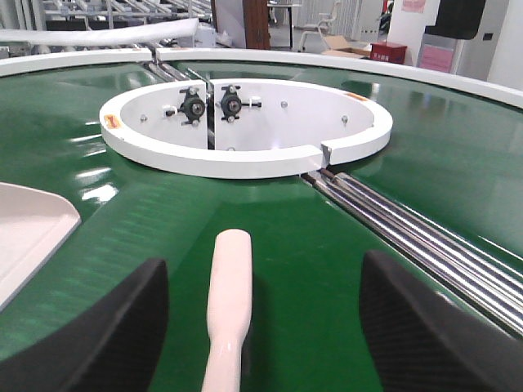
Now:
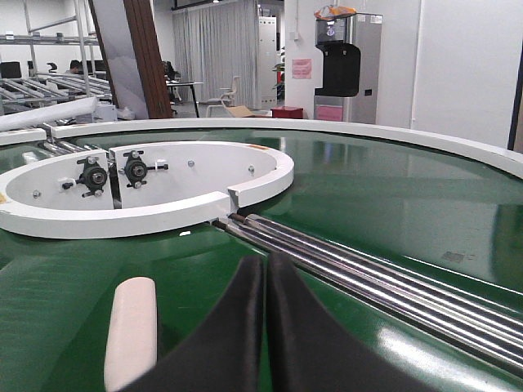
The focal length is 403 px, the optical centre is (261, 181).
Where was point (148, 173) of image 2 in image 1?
[242, 109]
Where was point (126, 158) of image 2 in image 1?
[223, 91]
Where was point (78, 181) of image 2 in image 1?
[179, 110]
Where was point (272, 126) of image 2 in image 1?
[372, 71]
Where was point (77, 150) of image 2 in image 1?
[179, 77]
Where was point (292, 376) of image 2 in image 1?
on the gripper
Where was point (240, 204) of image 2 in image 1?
[331, 161]
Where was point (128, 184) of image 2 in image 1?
[223, 117]
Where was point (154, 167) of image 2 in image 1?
[249, 104]
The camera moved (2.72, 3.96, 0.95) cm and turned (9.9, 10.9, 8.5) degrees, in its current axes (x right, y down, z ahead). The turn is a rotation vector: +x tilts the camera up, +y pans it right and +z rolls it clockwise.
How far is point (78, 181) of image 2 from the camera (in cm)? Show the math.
In image 1: (179, 110)
Lens distortion: small
Corrected for the turn = (179, 110) rotated by (-9.9, -10.9, -8.5) degrees = (92, 197)
Disparity in y = 197 - 181 = 16 px
Pixels from centre = 197 - 181 = 16 px
Depth = (focal length * move down - pixels from centre * move ahead) / disparity = (403 * 3.96 - 16 * 0.95) / 16 = (1595.88 - 15.2) / 16 = 1580.68 / 16 = 98.8 cm
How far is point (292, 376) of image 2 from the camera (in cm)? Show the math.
In image 1: it moves with the camera, so can't triangulate
Depth ≈ 6.5 cm
